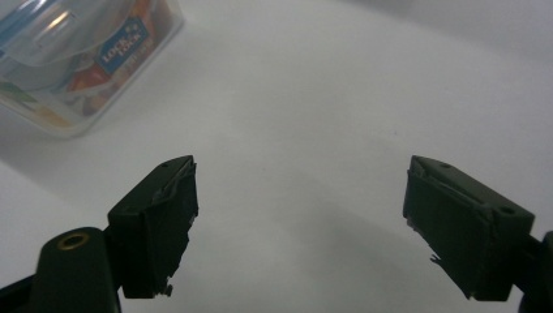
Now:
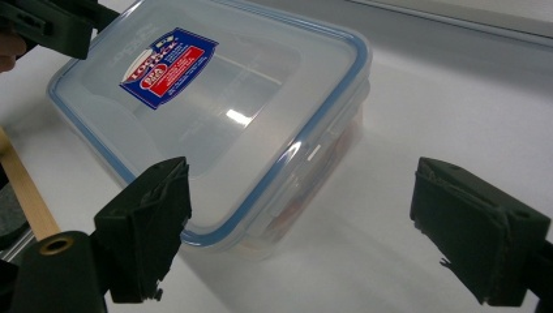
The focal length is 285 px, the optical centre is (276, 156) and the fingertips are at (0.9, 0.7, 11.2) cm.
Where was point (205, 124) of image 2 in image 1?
out of view
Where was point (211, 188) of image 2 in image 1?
out of view
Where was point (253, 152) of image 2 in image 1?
out of view
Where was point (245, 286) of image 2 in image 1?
[56, 163]
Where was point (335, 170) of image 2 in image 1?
[158, 54]
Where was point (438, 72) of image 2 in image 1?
out of view
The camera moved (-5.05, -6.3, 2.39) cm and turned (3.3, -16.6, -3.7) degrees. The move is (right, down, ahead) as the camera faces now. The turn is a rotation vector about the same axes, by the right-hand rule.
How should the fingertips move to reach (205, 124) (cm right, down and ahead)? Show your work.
Match in image 1: out of view, so can't triangulate
Estimated depth ≈ 13.6 cm
Right of the camera = (x − centre x) × depth / focal length = (205 − 276) × 13.6 / 285 = -3.4 cm
Down from the camera = (y − centre y) × depth / focal length = (124 − 156) × 13.6 / 285 = -1.5 cm
From the fingertips = (right, down, depth) − fingertips = (-3.4, -1.5, 13.6) − (0.9, 0.7, 11.2) = (-4.3, -2.2, 2.4) cm
Would the fingertips close on that exact spot? no
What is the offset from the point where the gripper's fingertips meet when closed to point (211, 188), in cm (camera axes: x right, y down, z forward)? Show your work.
Match in image 1: out of view, so can't triangulate
Estimated depth ≈ 11.9 cm
Right of the camera = (x − centre x) × depth / focal length = (211 − 276) × 11.9 / 285 = -2.7 cm
Down from the camera = (y − centre y) × depth / focal length = (188 − 156) × 11.9 / 285 = 1.3 cm
From the fingertips = (right, down, depth) − fingertips = (-2.7, 1.3, 11.9) − (0.9, 0.7, 11.2) = (-3.6, 0.6, 0.7) cm
Would the fingertips close on that exact spot? maybe
